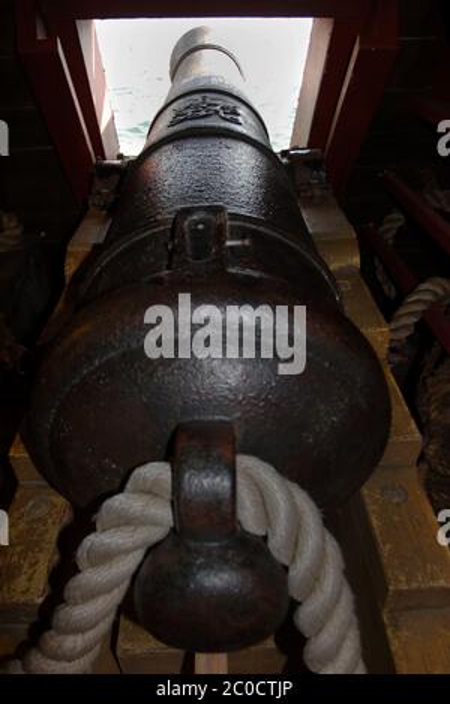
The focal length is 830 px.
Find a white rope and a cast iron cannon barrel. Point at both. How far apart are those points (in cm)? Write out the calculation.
White rope: pixel (156, 522), depth ≈ 105.7 cm
Cast iron cannon barrel: pixel (222, 391), depth ≈ 113.5 cm
Difference across the image ≈ 18.3 cm
Depth difference = 113.5 - 105.7 = 7.8 cm
Distance = √(difference across the image² + depth difference²) = √(18.3² + 7.8²) = 19.9 cm
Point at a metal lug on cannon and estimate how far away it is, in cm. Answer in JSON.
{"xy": [209, 556], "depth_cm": 103.3}
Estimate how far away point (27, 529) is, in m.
1.571
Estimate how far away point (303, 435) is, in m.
1.172
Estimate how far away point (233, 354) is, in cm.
112.9
